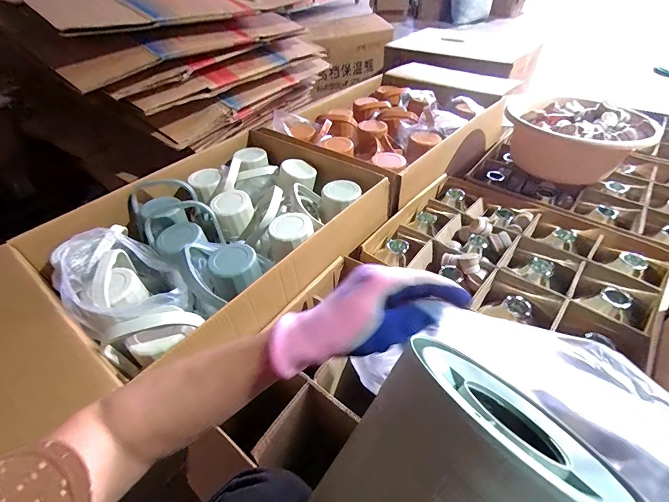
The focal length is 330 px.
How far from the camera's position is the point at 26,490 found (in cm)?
20.7

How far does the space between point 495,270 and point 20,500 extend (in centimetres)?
78.3

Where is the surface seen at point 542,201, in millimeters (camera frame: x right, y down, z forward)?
(604, -142, 967)

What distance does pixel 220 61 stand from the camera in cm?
112.9

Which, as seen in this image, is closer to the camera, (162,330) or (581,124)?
(162,330)

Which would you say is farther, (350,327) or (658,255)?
(658,255)

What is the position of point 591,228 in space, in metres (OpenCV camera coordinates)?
(0.651, -0.056, 0.845)

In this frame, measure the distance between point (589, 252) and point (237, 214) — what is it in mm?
889

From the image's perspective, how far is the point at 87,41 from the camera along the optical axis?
2.872 ft

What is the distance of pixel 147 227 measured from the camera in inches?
33.13

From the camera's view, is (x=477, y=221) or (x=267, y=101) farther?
(x=267, y=101)

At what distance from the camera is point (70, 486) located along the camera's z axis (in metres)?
0.227

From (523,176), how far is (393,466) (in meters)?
1.075

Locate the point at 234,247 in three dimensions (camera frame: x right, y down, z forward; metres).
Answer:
(-0.222, -0.008, 0.741)

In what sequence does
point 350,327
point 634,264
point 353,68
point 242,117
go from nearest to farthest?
1. point 350,327
2. point 634,264
3. point 242,117
4. point 353,68

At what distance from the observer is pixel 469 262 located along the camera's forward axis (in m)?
0.753

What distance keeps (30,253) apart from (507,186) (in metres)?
1.363

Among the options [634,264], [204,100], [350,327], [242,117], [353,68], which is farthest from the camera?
[353,68]

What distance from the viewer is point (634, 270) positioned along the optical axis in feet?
2.522

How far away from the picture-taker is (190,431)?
0.302m

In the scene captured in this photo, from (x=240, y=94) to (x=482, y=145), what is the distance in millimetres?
901

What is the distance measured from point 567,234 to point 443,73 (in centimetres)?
117.7

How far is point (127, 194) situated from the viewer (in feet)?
3.043
